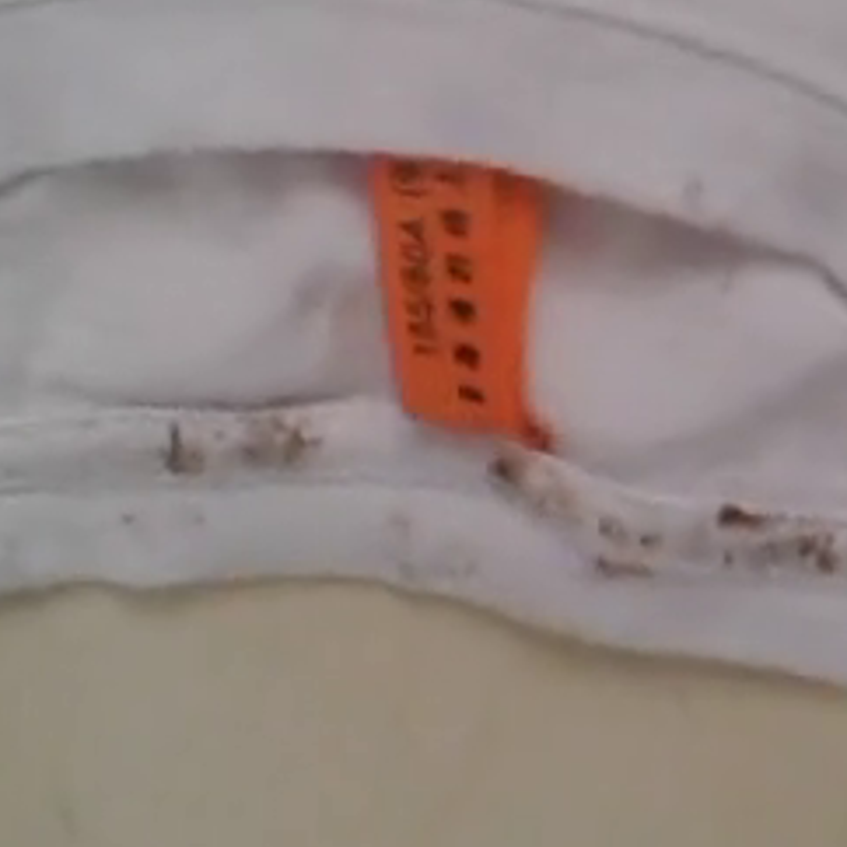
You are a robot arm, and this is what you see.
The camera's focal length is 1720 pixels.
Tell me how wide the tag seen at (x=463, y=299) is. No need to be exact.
16 mm
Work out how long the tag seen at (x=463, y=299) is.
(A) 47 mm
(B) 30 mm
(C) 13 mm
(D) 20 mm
B
